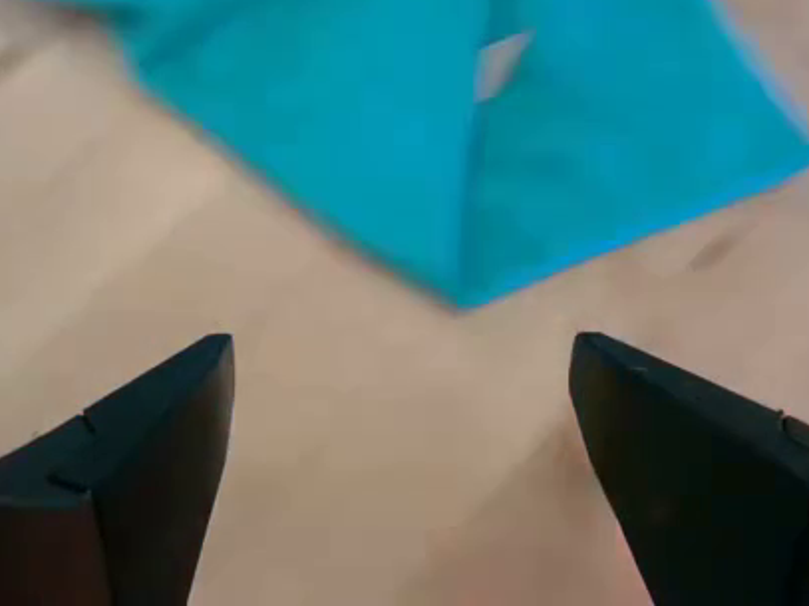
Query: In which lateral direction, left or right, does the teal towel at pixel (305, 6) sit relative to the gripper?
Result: It's left for the teal towel at pixel (305, 6).
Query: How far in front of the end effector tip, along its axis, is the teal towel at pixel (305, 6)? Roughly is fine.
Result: 17 cm ahead.
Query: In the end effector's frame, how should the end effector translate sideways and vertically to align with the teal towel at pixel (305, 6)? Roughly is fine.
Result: Go 2 cm left and 6 cm up.
